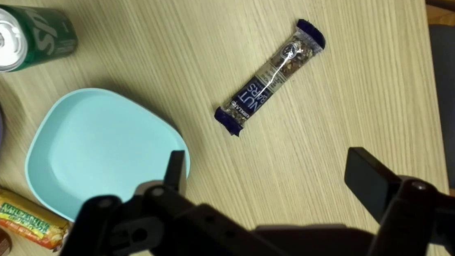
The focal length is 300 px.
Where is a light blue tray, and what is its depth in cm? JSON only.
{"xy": [97, 142], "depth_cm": 39.3}
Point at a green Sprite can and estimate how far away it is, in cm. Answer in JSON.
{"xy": [44, 38], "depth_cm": 27.7}
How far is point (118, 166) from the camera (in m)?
0.405
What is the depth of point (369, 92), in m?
0.387
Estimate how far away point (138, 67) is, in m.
0.367
